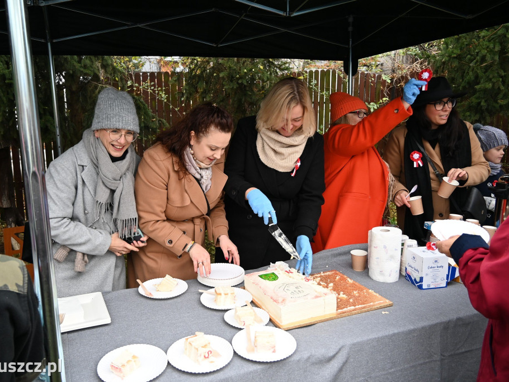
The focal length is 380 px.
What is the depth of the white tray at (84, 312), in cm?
150.1
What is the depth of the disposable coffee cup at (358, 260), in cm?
195.0
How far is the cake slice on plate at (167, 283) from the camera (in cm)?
169.6
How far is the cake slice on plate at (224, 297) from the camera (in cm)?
155.7
